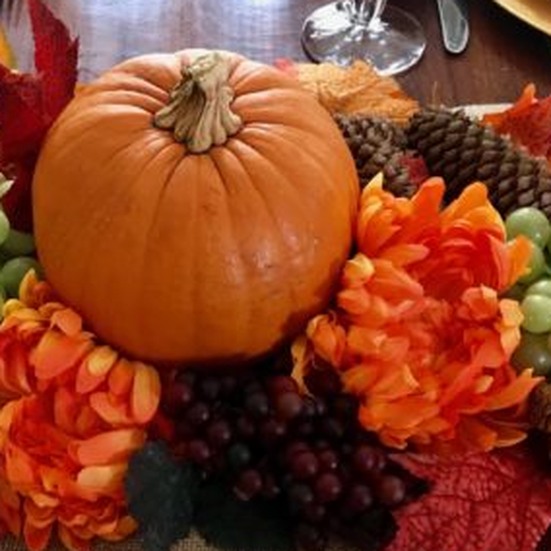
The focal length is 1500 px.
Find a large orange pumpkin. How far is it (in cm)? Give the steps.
Location: (193, 206)
Edges: (33, 198), (352, 214)
Apparent span = sqrt((352 - 33)**2 + (214 - 198)**2) = 319 px
True span ~ 13.9 cm
Depth = focal length * true span / apparent span = 1500 * 13.9 / 319 = 65.4 cm
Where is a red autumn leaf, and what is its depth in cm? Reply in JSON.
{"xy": [505, 532], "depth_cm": 63.5}
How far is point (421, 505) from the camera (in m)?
0.635
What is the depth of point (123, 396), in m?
0.665
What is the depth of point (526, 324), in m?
0.663
